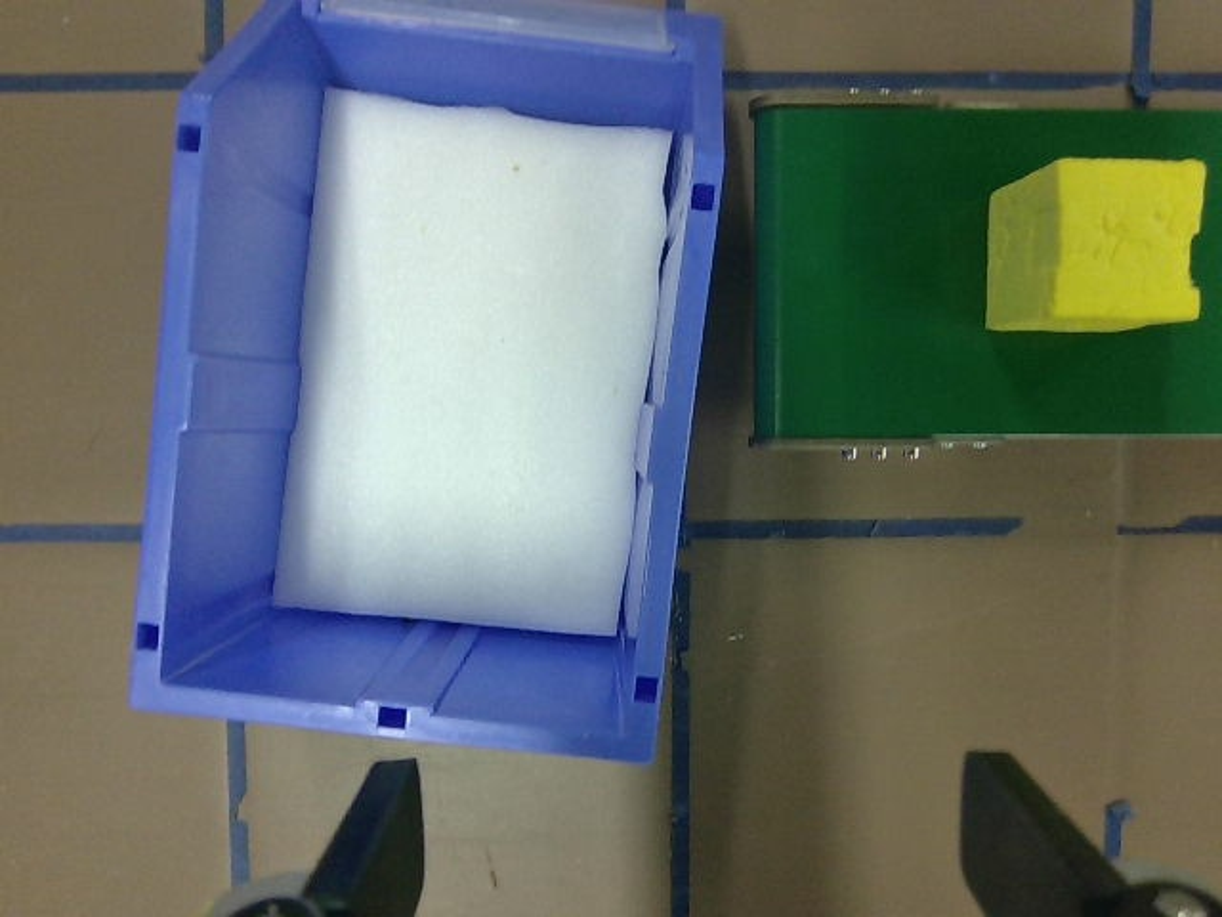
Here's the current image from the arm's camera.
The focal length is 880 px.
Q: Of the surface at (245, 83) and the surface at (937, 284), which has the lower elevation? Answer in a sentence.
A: The one that's lower is the surface at (937, 284).
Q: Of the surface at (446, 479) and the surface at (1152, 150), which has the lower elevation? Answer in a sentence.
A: Of the surface at (446, 479) and the surface at (1152, 150), the surface at (446, 479) is lower.
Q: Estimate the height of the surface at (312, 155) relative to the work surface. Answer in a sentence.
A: Measured up from the work surface, the surface at (312, 155) is at 39 mm.
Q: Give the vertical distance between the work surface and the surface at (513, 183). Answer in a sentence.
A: Measured up from the work surface, the surface at (513, 183) is at 34 mm.
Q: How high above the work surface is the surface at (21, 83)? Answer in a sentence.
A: Measured up from the work surface, the surface at (21, 83) is at 0 mm.
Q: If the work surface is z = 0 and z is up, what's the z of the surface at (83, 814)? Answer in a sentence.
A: The surface at (83, 814) is 0 mm above the work surface.
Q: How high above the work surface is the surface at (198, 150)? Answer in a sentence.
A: Measured up from the work surface, the surface at (198, 150) is at 134 mm.
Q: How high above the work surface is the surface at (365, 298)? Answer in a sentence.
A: The surface at (365, 298) is 35 mm above the work surface.
